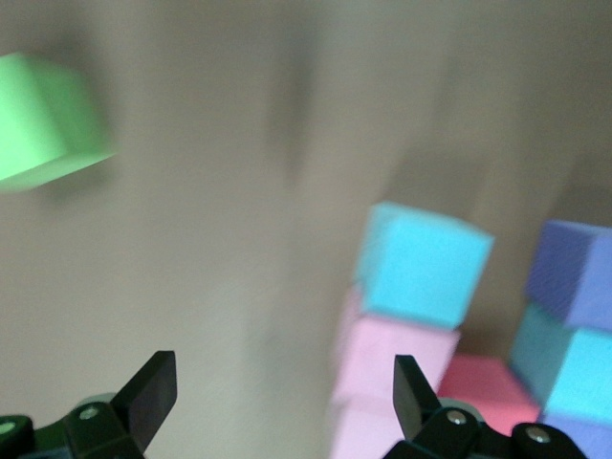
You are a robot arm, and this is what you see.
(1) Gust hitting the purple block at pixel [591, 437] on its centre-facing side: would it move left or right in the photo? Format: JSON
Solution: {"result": "right"}
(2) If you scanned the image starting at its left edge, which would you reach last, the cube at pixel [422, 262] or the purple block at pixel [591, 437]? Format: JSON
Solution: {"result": "the purple block"}
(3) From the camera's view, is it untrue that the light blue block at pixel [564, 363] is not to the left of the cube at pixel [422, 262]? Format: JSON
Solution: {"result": "no"}
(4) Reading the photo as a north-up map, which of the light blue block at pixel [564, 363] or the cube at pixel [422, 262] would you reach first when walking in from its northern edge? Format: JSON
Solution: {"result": "the cube"}
